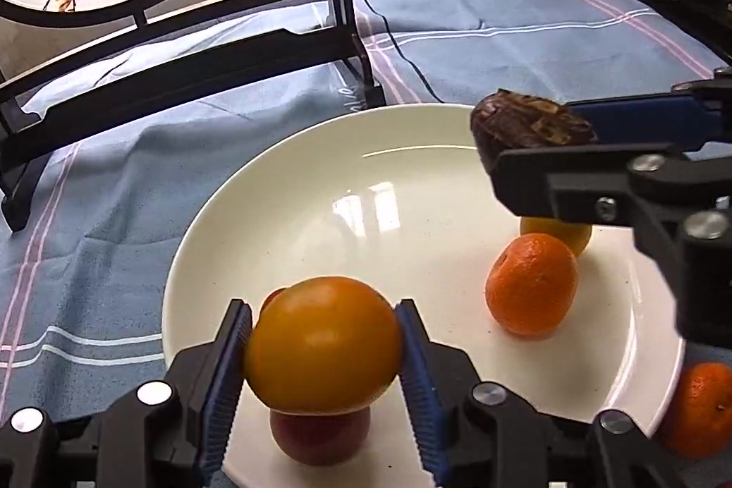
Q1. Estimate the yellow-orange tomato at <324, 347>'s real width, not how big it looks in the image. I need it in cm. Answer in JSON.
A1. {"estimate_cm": 3.8}

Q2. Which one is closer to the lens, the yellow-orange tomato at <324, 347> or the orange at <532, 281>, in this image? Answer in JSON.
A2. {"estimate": "yellow-orange tomato"}

